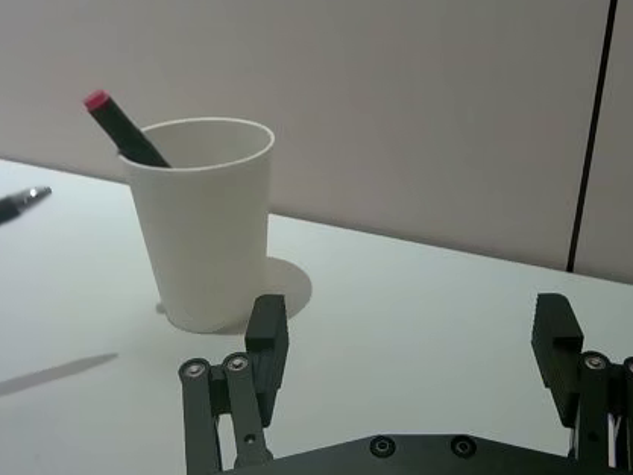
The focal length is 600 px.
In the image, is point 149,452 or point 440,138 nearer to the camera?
point 149,452

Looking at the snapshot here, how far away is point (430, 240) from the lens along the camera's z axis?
1.538 feet

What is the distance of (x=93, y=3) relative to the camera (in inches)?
20.00

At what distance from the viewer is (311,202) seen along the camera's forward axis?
19.82 inches

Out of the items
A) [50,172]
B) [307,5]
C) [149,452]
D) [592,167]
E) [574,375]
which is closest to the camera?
[574,375]

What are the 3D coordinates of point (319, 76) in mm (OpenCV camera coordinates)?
(2, -122, 446)

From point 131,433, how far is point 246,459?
0.19 m

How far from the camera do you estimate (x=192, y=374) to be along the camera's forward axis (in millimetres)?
155

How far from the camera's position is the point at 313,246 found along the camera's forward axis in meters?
0.47

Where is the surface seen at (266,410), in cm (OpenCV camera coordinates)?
(-1.2, 4.3, 15.4)

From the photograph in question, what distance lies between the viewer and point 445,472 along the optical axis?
0.386ft

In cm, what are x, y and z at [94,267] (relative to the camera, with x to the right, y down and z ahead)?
(-15.8, 2.1, 44.6)

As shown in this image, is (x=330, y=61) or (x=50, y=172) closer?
(x=330, y=61)

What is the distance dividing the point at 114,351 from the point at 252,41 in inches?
9.68

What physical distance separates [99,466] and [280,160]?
0.28 metres

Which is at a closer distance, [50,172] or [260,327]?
[260,327]

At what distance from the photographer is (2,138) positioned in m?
0.63

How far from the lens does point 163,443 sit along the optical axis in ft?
0.99

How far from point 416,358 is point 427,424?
5.0 cm

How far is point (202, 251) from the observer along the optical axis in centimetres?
33.8

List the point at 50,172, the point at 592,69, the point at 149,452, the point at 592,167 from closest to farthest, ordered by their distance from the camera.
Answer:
the point at 149,452, the point at 592,69, the point at 592,167, the point at 50,172

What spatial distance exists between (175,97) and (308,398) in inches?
11.95

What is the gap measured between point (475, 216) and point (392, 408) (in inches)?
7.17
